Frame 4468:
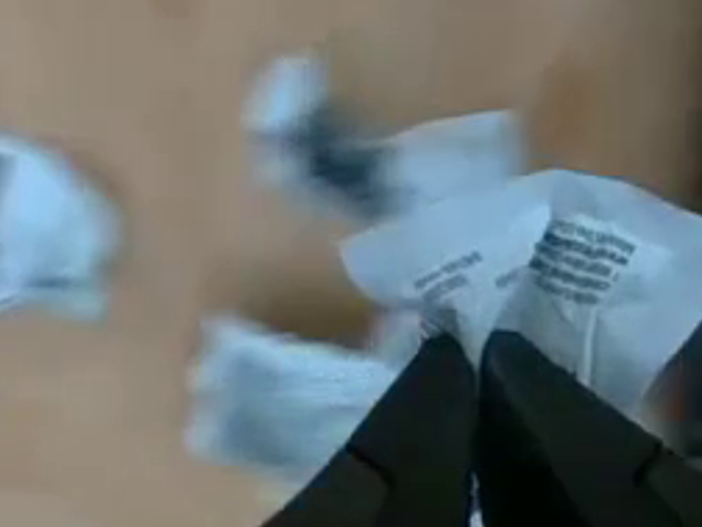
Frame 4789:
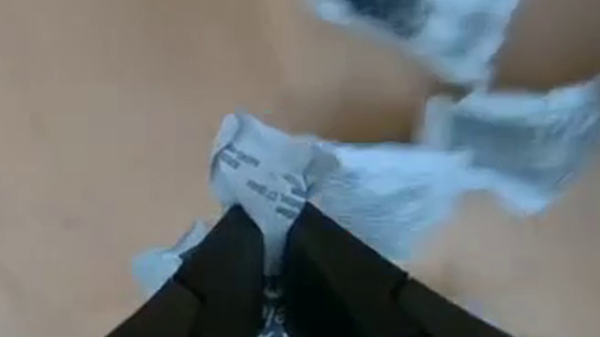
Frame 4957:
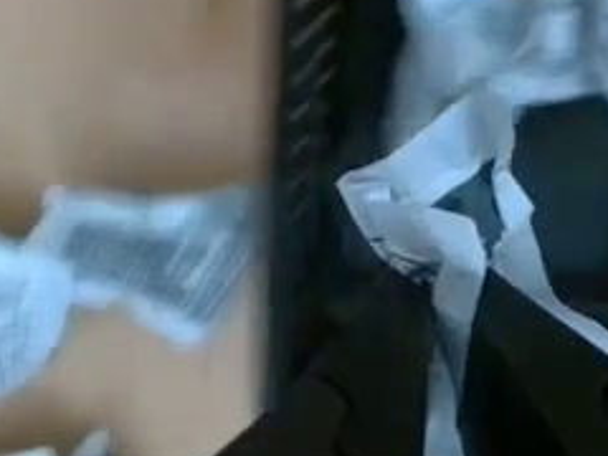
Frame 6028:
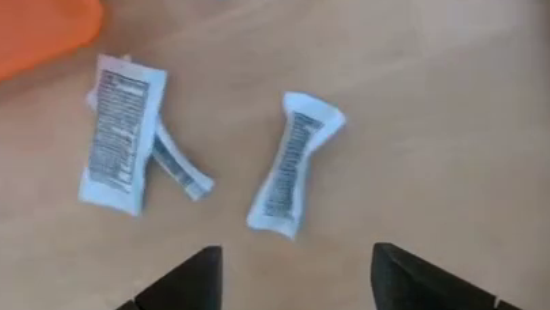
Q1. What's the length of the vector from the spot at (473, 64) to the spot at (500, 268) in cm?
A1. I'd say 9.6 cm.

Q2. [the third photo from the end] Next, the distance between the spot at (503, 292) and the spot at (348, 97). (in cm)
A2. About 8.7 cm, straight-line.

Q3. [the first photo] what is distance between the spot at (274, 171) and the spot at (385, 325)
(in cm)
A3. The distance is about 4.2 cm.

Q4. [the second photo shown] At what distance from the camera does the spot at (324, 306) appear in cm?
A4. Looks like 7.8 cm.

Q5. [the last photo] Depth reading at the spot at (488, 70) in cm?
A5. Looks like 19.2 cm.

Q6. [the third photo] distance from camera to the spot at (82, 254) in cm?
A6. Depth: 19.1 cm.

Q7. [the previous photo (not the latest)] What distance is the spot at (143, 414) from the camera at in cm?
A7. About 22.3 cm.

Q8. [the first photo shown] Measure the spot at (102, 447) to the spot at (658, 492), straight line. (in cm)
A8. Somewhere around 17.6 cm.

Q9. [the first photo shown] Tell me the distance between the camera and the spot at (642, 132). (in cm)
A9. 18.0 cm, roughly.

